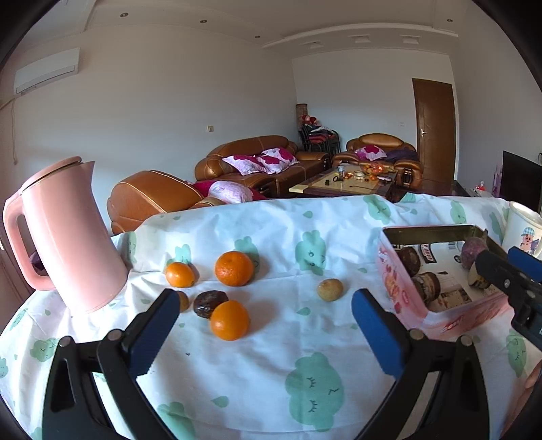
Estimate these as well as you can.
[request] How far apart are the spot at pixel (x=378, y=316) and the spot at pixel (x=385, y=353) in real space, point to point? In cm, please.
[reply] 2 centimetres.
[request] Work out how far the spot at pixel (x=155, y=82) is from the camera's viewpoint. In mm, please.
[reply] 1746 millimetres.
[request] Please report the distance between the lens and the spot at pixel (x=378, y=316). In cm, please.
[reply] 7 centimetres.
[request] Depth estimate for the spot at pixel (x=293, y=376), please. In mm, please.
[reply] 138 millimetres.
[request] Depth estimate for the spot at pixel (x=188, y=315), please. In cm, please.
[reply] 21 centimetres.
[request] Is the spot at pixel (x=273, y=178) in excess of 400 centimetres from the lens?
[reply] Nope.
